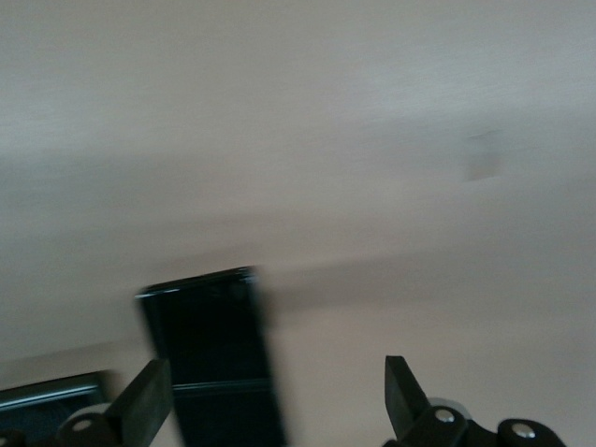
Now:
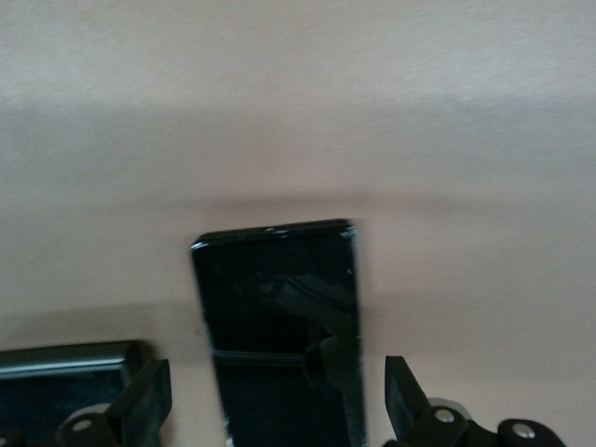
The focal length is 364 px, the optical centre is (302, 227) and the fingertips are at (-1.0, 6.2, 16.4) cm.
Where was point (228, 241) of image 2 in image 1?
[164, 290]
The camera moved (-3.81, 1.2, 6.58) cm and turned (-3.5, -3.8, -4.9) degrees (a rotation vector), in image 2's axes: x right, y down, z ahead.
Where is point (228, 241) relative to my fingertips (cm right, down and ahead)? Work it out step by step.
In image 1: (164, 290)
Lens distortion: small
Corrected for the turn = (164, 290) rotated by (3.5, 3.8, 4.9) degrees = (188, 256)
Disparity in x = 188 − 228 = -40 px
Pixels from centre = 188 − 302 = -114 px
Depth = (focal length × move right − pixels from centre × move ahead) / disparity = (364 × (-3.81) − (-114) × 6.58) / (-40) = (-1386.84 − (-750.12)) / (-40) = -636.72 / (-40) = 15.9 cm
Right of the camera = (x − centre x) × depth / focal length = (228 − 302) × 15.9 / 364 = -3.2 cm
Down from the camera = (y − centre y) × depth / focal length = (241 − 227) × 15.9 / 364 = 0.6 cm
Offset = (right, down, depth) − fingertips = (-3.2, 0.6, 15.9) − (-1.0, 6.2, 16.4) = (-2.2, -5.6, -0.5) cm
Between the fingers? no
